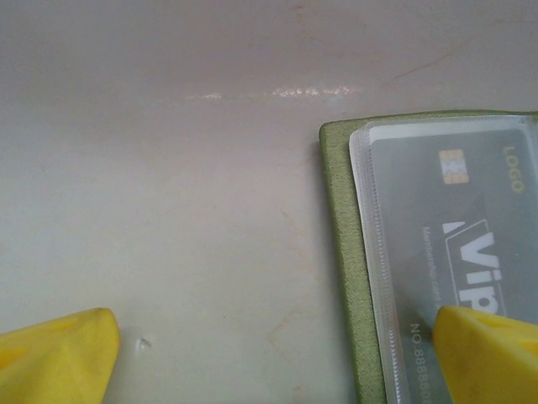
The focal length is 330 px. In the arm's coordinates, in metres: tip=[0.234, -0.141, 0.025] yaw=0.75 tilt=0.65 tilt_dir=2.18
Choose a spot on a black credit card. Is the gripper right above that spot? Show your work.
Black credit card: at (458, 197)
Where the gripper would land: (270, 317)
Gap right in the image ≈ 0.060 m
Gap up in the image ≈ 0.037 m
Image right, in the arm's axes = (cos(yaw), sin(yaw)) = (cos(0.75), sin(0.75)) = (0.732, 0.682)
Image up, in the arm's axes = (-sin(yaw), cos(yaw)) = (-0.682, 0.732)
Move = gap right × image right + gap up × image up = 0.060 × (0.732, 0.682) + 0.037 × (-0.682, 0.732) = (0.019, 0.068) m
Target = tip + move = (0.234, -0.141) + (0.019, 0.068) = (0.253, -0.073) m
Distance to move = √(0.019² + 0.068²) = 0.071 m
Lined up (within 0.02 m)? 0.071 ≥ 0.02, so no
